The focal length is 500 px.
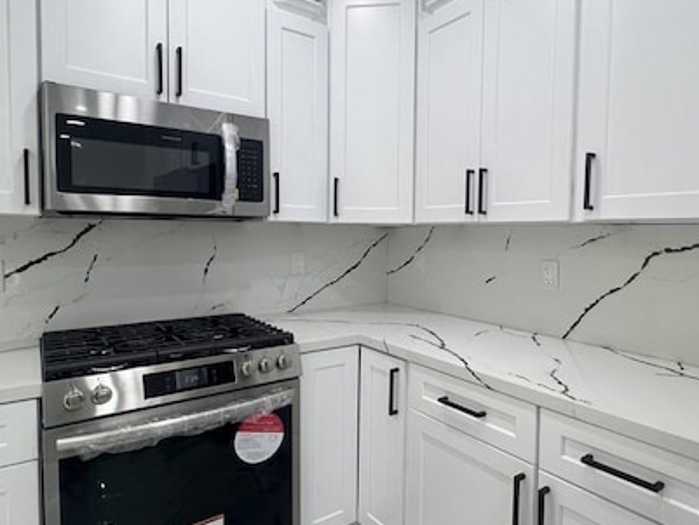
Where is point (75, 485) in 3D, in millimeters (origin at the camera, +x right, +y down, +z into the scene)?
(-768, 632, 1487)

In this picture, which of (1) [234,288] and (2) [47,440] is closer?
(2) [47,440]

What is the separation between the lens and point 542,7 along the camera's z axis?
1572 millimetres

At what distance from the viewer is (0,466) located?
1408mm

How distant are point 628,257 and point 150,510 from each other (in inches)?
70.6

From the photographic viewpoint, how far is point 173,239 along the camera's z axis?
2228mm

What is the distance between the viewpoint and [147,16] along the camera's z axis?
177 centimetres

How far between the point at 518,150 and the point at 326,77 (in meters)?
0.94

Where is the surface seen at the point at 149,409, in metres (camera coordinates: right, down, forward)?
(-0.60, 0.44, 1.57)

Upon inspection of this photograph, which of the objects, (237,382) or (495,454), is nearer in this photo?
(495,454)

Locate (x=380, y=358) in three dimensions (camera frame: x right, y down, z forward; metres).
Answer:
(0.13, 0.37, 1.93)

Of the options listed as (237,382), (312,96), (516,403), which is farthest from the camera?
(312,96)

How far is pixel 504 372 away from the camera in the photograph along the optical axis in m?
1.45

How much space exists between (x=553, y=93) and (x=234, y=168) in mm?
1144

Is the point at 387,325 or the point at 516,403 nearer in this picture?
the point at 516,403

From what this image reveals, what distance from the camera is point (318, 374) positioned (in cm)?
195

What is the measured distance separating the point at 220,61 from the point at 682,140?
5.17 ft

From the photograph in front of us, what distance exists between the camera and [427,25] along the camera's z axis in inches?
80.6

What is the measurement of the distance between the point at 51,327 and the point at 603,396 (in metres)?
1.95

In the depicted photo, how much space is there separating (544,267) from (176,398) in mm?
1454

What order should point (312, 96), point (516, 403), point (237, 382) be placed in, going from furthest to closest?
point (312, 96), point (237, 382), point (516, 403)

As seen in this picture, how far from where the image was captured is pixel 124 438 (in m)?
1.53

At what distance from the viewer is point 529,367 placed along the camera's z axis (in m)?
1.51
